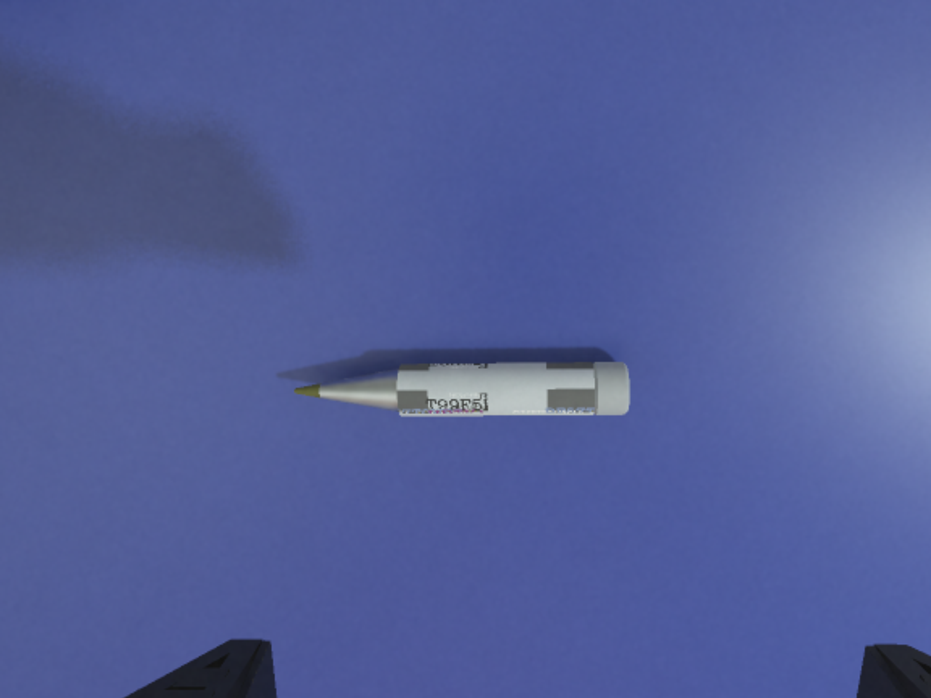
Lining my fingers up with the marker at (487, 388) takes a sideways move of 1.3 centimeters left.
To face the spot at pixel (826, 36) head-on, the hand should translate 8.4 centimeters right and 10.4 centimeters up.
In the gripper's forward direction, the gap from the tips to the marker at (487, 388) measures 12.1 centimeters.
